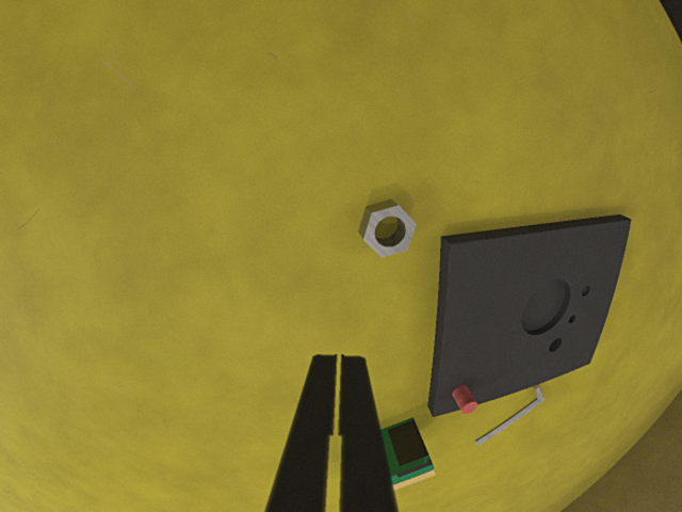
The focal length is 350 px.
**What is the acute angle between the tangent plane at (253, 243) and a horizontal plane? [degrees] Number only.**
0

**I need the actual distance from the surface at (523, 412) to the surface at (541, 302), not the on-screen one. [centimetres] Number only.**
13

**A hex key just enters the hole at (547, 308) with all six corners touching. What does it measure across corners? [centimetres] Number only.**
5

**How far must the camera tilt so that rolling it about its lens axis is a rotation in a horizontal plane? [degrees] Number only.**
25

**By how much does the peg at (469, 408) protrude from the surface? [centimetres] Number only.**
2

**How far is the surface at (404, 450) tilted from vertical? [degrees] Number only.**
0

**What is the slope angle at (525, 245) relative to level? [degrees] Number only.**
0

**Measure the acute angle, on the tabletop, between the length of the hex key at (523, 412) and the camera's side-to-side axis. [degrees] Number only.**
35

